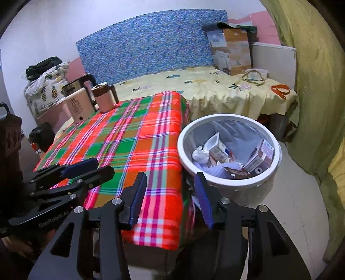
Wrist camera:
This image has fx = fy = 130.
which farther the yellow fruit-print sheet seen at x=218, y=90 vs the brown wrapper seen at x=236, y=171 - the yellow fruit-print sheet
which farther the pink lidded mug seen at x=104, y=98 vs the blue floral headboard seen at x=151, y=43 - the blue floral headboard
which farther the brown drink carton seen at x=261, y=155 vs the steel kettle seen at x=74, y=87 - the steel kettle
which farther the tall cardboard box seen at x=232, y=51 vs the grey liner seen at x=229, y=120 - the tall cardboard box
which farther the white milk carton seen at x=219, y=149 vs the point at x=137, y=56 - the point at x=137, y=56
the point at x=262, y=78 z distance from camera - 81 cm
